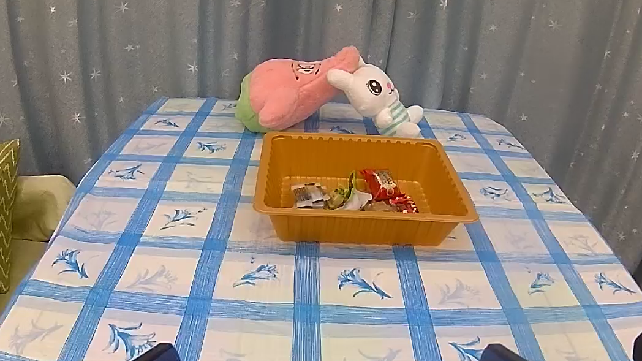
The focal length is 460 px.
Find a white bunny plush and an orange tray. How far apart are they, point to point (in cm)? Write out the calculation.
White bunny plush: at (368, 87), depth ~ 75.4 cm
Orange tray: at (419, 165), depth ~ 69.2 cm
Gap in the image plane ~ 16.1 cm
Depth gap = 75.4 - 69.2 = 6.2 cm
Total distance = sqrt(gap in the image plane**2 + depth gap**2) = sqrt(16.1**2 + 6.2**2) = 17.3 cm
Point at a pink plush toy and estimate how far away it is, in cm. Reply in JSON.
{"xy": [283, 90], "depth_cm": 76.1}
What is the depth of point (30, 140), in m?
1.062
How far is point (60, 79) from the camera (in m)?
0.933
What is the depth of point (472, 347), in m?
0.444
